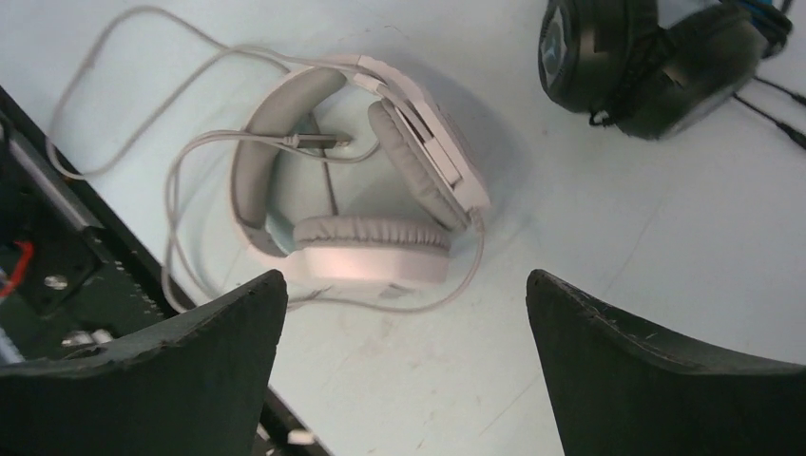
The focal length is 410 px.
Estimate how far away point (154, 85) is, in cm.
40.3
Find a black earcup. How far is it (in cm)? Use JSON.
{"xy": [698, 66], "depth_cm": 25.9}
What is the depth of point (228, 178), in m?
0.331
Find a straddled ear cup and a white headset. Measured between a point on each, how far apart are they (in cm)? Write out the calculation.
Straddled ear cup: pixel (429, 190), depth ≈ 27.0 cm
White headset: pixel (378, 254), depth ≈ 25.5 cm
Difference across the image ≈ 5.2 cm
Depth difference = 27.0 − 25.5 = 1.5 cm
Total distance = √(difference across the image² + depth difference²) = √(5.2² + 1.5²) = 5.4 cm
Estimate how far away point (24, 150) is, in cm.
40.4
